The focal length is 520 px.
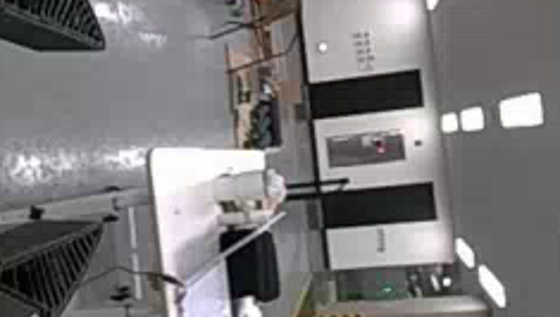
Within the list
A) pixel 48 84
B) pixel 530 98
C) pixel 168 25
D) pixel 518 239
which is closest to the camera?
pixel 48 84

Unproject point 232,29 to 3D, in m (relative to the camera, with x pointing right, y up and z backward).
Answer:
(-0.410, 1.112, -4.390)

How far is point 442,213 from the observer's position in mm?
8148

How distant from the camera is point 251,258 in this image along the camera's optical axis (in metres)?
1.54

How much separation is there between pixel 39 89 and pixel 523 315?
5.52 meters

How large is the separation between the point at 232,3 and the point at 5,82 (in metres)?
3.42

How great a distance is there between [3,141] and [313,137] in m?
6.50

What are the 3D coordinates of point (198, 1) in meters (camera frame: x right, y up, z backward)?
(-0.637, 1.241, -3.994)

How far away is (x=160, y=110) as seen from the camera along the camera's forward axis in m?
3.09

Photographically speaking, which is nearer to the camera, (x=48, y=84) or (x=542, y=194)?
(x=48, y=84)

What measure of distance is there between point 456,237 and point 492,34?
3772 mm

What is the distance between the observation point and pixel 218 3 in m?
4.47

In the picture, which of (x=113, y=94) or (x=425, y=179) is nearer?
(x=113, y=94)

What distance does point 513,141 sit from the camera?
5.25 meters

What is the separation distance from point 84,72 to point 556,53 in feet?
11.19

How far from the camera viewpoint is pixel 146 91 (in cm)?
292.6

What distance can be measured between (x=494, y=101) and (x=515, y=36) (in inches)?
43.59

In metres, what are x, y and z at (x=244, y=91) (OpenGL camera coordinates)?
(-0.342, 0.644, -4.915)

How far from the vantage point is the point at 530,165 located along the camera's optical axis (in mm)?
4807

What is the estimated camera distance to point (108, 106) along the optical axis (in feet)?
8.16

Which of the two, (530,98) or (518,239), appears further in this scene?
(518,239)

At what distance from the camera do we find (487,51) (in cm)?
570.2

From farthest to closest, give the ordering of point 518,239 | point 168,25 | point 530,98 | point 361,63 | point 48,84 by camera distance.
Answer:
point 361,63
point 518,239
point 530,98
point 168,25
point 48,84
